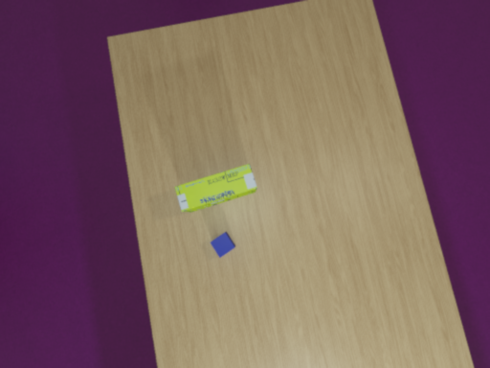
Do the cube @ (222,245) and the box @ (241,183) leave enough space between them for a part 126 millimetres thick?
no

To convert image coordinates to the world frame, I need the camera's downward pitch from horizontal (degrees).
83

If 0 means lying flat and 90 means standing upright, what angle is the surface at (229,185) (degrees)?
0

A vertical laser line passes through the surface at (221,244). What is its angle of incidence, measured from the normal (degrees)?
0

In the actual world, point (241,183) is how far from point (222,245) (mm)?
158

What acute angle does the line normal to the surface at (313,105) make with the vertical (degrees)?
0

